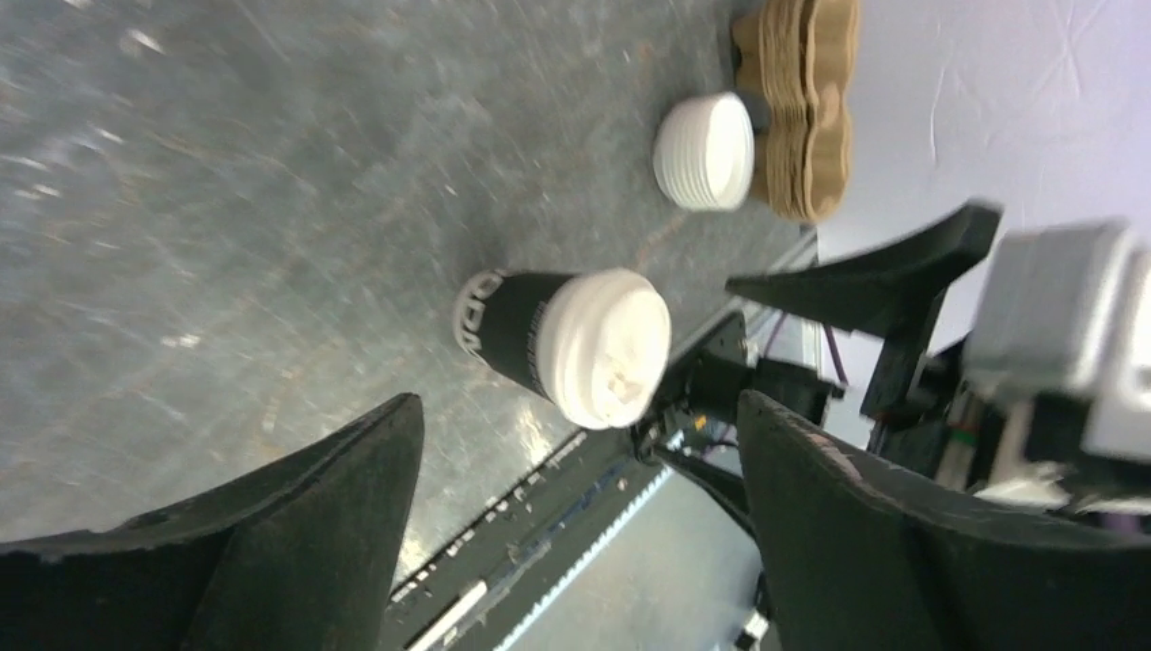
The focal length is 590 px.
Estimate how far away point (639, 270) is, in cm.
51.6
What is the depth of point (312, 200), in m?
0.303
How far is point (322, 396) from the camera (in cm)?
32.6
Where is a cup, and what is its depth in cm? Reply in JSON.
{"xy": [569, 331], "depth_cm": 29.6}
